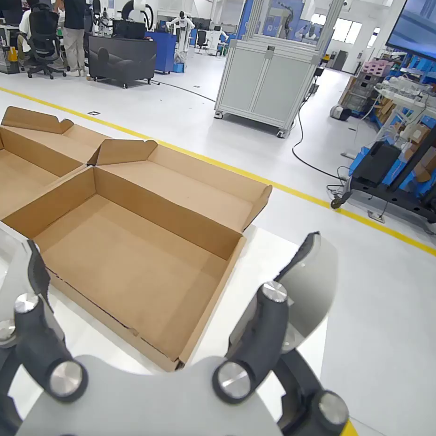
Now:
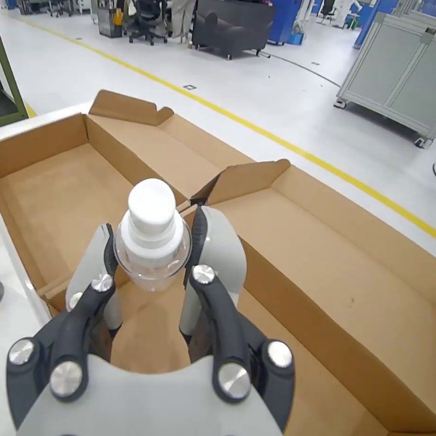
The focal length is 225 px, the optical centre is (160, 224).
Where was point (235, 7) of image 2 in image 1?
[122, 43]
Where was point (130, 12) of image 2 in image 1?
[25, 50]
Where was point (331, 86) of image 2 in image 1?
[210, 102]
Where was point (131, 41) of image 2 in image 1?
[30, 75]
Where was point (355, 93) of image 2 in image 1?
[227, 105]
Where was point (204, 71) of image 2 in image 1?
[105, 98]
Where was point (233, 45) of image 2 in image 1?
[126, 75]
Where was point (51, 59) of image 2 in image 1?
out of view
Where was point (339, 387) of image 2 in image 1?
[195, 247]
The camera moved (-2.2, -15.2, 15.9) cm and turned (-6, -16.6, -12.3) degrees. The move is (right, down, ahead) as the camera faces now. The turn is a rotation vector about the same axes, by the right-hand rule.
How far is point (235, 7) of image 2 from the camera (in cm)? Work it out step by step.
Same point in image 1: (122, 43)
Lens distortion: too large to triangulate
Estimated depth: about 235.4 cm
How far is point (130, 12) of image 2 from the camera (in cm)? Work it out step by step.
Same point in image 1: (25, 50)
Lens distortion: too large to triangulate
Estimated depth: about 302.6 cm
